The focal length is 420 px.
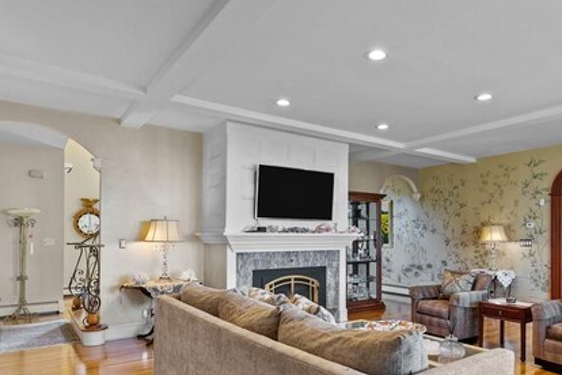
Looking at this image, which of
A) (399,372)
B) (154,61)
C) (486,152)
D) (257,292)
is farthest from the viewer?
(486,152)

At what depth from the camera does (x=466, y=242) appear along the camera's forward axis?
7.11 m

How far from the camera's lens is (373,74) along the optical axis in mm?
3679

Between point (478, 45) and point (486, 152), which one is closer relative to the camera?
point (478, 45)

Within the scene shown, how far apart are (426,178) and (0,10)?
6930 millimetres

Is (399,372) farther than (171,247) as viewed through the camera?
No

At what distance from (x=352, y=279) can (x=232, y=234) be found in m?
2.84

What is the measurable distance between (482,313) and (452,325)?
13.6 inches

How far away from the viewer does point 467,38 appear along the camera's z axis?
2.96 m

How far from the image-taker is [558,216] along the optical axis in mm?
5800

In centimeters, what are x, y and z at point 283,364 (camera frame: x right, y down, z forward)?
(1, 69, 158)

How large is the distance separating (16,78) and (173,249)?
250 cm

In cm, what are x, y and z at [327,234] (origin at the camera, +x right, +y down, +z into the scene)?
(67, 66, 579)

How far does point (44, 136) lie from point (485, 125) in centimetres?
609

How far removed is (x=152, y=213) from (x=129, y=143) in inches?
34.8

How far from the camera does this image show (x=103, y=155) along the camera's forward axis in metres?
5.13

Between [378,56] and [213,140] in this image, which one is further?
[213,140]

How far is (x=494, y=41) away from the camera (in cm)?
297

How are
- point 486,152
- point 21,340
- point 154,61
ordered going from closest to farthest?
point 154,61 → point 21,340 → point 486,152

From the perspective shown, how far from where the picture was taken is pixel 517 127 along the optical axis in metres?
4.91

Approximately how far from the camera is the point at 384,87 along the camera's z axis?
3.99 meters

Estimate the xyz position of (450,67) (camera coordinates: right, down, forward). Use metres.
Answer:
(1.41, -0.99, 3.46)

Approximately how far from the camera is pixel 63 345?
4.72 meters
